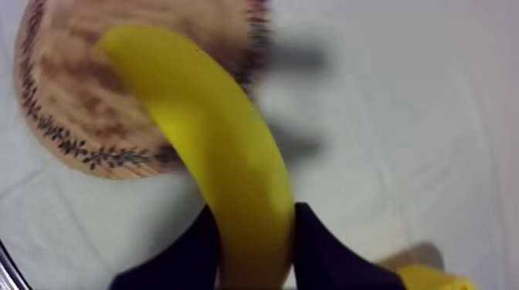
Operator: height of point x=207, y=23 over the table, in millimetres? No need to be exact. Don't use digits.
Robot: Zero millimetres.
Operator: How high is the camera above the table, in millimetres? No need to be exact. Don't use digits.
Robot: Three hundred seven millimetres.
